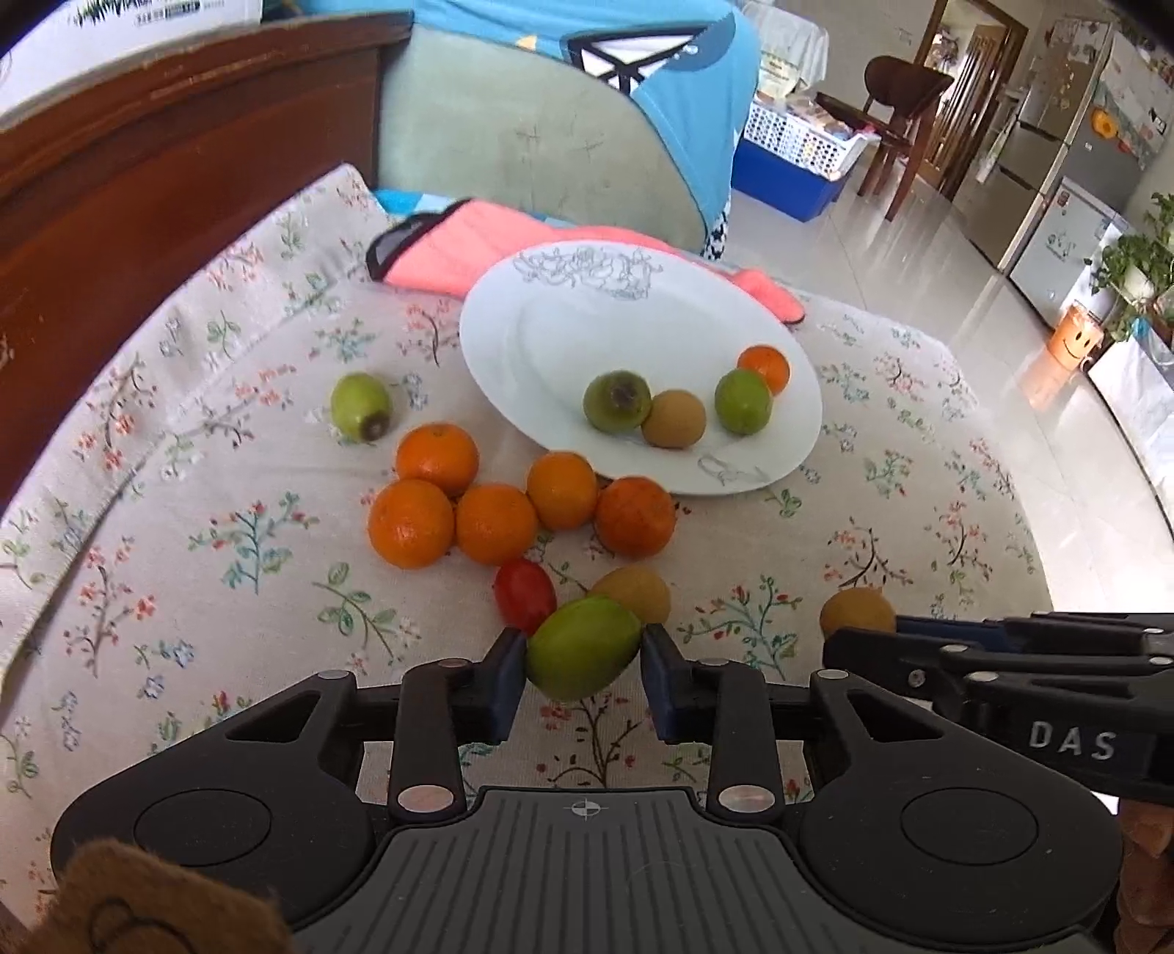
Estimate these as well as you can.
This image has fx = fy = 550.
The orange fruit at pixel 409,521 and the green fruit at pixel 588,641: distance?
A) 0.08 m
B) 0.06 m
A

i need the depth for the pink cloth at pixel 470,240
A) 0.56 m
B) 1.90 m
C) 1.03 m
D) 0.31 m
D

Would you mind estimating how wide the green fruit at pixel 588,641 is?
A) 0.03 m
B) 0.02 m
A

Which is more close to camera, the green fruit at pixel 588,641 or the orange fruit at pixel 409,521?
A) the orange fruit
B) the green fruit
B

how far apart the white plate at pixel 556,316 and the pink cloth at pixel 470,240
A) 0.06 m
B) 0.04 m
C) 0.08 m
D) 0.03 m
C

